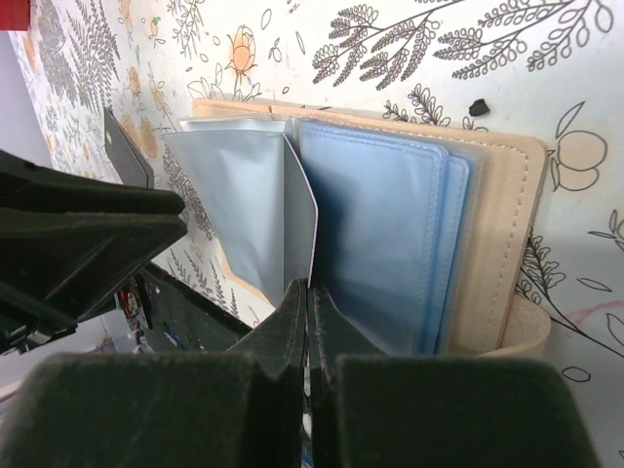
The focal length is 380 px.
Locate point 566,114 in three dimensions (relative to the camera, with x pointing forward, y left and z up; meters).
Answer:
(0.083, -0.056, 0.027)

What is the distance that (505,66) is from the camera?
0.089m

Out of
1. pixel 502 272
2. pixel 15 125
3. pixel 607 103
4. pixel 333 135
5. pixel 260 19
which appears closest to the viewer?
pixel 607 103

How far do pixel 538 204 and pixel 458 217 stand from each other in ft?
0.062

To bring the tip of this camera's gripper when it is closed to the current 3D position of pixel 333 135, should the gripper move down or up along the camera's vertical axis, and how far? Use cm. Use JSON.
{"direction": "up", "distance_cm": 5.4}

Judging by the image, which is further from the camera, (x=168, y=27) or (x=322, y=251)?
(x=168, y=27)

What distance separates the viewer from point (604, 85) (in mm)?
77

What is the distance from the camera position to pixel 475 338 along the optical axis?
0.114 meters

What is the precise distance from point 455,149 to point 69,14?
37.6 cm

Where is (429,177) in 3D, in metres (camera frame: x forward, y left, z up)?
(0.104, -0.032, 0.016)

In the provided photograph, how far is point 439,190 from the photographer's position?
102 mm

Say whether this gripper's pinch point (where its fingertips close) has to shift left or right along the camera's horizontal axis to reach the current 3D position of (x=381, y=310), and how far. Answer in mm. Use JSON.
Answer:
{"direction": "right", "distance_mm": 25}

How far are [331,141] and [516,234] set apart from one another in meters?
0.063

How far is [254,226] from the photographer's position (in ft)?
0.580

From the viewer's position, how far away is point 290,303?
114 millimetres

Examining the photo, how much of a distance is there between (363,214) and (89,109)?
361 millimetres

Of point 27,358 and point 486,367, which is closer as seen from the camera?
point 486,367

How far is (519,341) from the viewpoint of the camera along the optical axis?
0.106 meters

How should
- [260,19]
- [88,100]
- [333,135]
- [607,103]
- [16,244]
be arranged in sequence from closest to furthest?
[607,103], [333,135], [260,19], [16,244], [88,100]

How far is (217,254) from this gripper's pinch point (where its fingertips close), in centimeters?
11.3

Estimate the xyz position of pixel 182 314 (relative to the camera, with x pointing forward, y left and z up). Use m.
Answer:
(0.354, 0.120, -0.071)

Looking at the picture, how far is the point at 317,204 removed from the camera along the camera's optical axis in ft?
0.462

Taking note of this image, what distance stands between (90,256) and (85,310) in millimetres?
34

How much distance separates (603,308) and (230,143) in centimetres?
14.0

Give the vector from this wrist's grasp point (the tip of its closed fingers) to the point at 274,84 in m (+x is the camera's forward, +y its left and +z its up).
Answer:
(0.004, 0.014, 0.081)

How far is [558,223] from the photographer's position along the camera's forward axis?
0.299ft

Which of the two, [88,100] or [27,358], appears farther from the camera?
[27,358]
